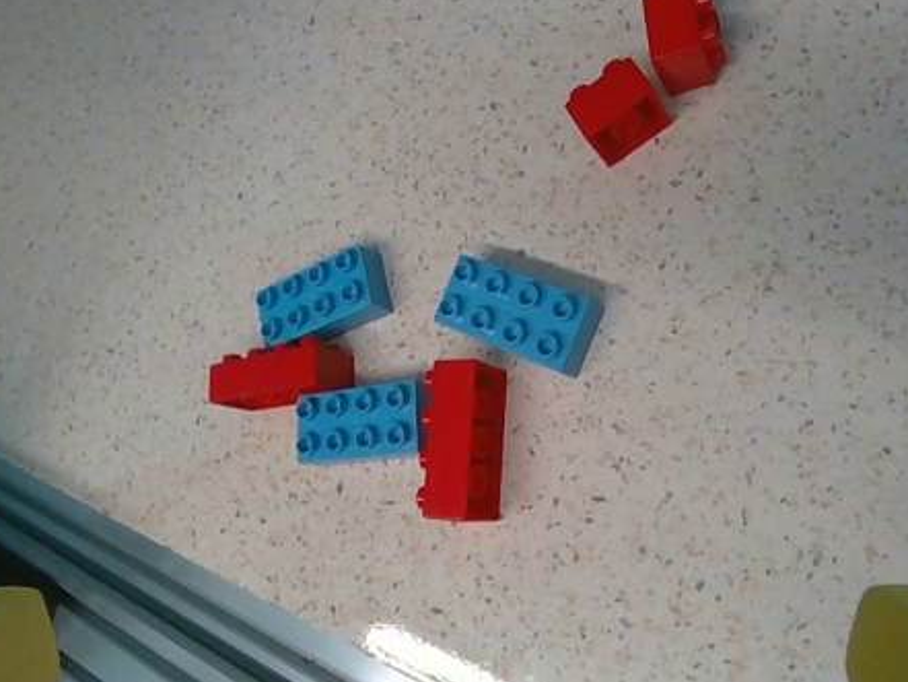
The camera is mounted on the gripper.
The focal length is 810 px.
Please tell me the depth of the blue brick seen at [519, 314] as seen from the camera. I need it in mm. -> 328
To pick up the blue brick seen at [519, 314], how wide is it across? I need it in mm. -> 31
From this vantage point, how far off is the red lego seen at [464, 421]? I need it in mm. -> 317
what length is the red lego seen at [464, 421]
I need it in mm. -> 62
